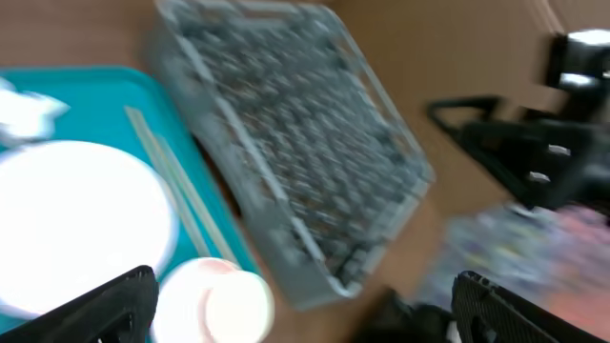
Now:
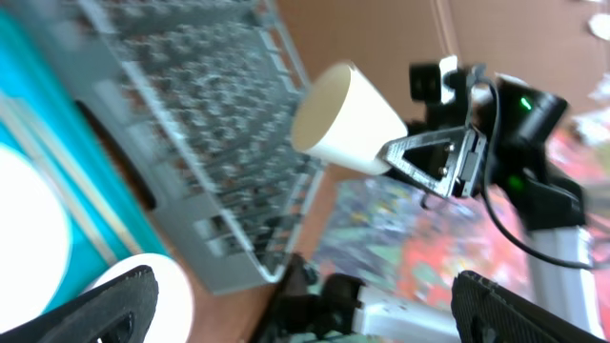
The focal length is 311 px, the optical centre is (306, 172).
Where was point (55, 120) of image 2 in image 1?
[177, 148]
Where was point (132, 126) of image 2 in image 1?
[226, 148]
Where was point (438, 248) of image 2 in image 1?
[596, 305]
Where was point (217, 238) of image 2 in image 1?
[292, 248]
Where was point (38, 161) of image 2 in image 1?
[161, 173]
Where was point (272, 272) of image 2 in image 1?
[344, 286]
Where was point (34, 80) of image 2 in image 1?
[167, 122]
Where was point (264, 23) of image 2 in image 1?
[351, 66]
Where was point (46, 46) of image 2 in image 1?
[175, 97]
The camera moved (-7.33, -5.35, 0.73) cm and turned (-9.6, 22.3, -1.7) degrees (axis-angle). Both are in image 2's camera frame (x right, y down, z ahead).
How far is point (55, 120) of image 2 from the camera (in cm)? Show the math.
In image 1: (177, 148)
Lens distortion: small
Without the rotation = (177, 148) rotated by (9.6, -22.3, 1.7) degrees = (-10, 70)
Disparity in x = -10 - 55 = -65 px
Pixels from centre = -10 - 306 = -316 px
Depth = (focal length * move right - pixels from centre * move ahead) / disparity = (311 * (-7.33) - (-316) * 0.73) / (-65) = (-2279.63 - (-230.68)) / (-65) = -2048.95 / (-65) = 31.5 cm
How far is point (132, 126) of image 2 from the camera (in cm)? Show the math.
In image 1: (226, 148)
Lens distortion: small
Without the rotation = (226, 148) rotated by (9.6, -22.3, 1.7) degrees = (70, 78)
Disparity in x = 70 - 132 = -62 px
Pixels from centre = 70 - 306 = -236 px
Depth = (focal length * move right - pixels from centre * move ahead) / disparity = (311 * (-7.33) - (-236) * 0.73) / (-62) = (-2279.63 - (-172.28)) / (-62) = -2107.35 / (-62) = 34.0 cm
